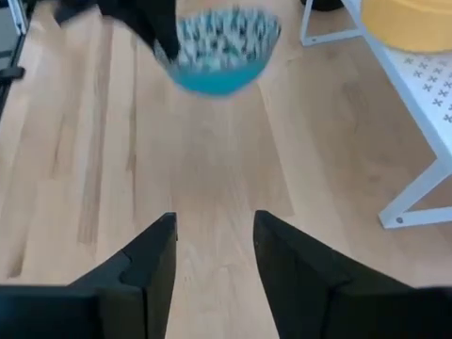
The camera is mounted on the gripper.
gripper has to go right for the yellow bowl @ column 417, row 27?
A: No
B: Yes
B
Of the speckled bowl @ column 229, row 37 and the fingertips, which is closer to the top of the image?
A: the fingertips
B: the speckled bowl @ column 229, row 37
B
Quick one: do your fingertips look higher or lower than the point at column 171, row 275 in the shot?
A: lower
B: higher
B
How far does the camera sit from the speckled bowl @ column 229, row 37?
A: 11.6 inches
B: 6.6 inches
A
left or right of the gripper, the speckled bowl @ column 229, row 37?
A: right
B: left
A
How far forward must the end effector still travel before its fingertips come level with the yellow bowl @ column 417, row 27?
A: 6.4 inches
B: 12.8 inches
A
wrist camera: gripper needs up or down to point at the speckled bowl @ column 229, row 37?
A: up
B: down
A
